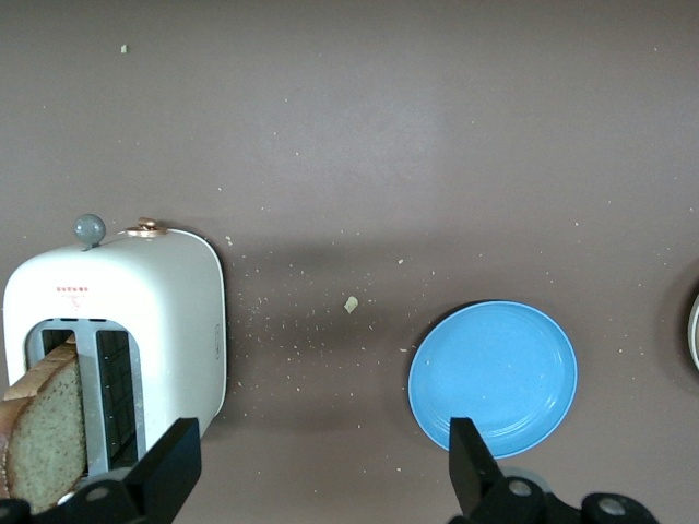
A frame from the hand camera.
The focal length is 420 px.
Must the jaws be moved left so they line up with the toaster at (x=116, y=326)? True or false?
True.

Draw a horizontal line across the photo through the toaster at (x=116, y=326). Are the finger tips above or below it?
Below.

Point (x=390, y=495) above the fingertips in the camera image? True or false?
False.

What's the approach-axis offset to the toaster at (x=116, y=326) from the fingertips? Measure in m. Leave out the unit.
0.16

